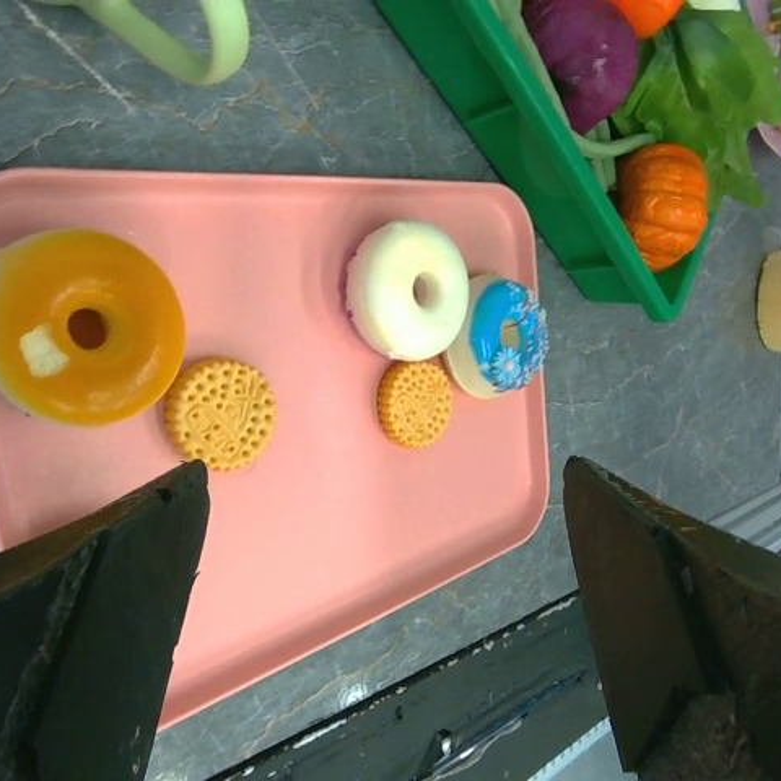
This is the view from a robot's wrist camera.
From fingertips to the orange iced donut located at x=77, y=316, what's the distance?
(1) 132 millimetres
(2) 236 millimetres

(1)

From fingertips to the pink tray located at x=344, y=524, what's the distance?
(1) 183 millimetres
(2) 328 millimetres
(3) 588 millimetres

(1)

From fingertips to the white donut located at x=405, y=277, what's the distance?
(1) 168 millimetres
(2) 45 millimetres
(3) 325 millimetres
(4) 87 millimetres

(1)

